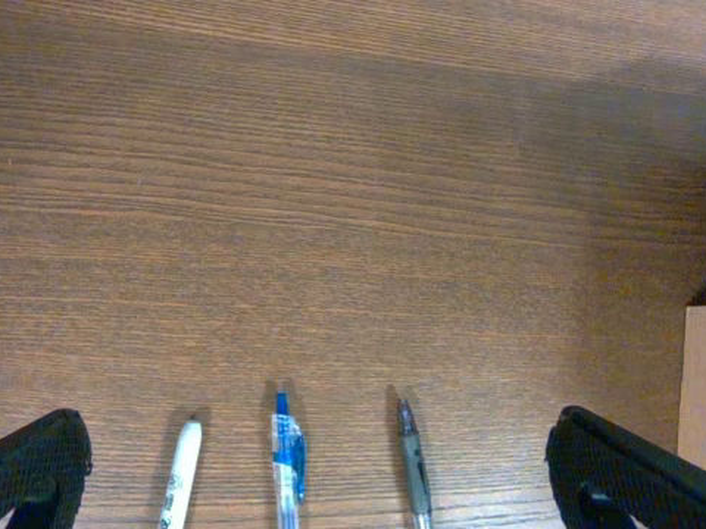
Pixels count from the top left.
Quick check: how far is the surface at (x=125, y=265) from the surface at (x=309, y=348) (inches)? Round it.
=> 4 inches
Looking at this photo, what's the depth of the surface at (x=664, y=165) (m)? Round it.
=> 0.31 meters
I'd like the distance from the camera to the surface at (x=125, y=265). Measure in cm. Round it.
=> 24 centimeters
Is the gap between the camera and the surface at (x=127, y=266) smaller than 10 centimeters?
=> No
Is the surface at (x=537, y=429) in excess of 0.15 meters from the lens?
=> Yes
